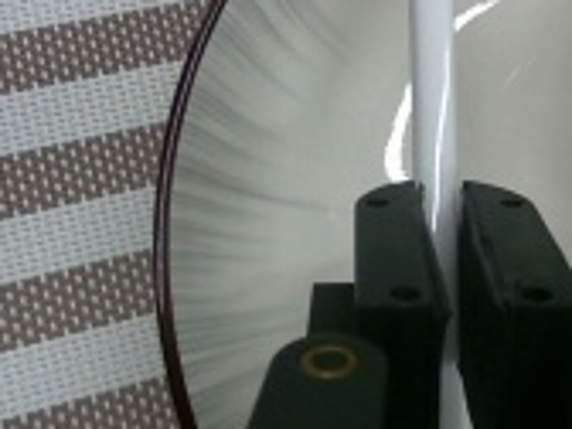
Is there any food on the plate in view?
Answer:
No, none in view.
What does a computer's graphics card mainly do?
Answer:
It renders images for display.
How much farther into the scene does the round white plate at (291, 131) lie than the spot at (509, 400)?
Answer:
2.2 inches farther.
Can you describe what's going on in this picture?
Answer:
A black gripper is holding a slim white stick-like object over a pale plate with a dark rim. The plate has fine grey streaks running inward from its edge, and it sits on a woven surface with brown and whitish bands.
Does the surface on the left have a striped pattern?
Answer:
Yes, it does.
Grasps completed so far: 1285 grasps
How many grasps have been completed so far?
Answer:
1285 grasps
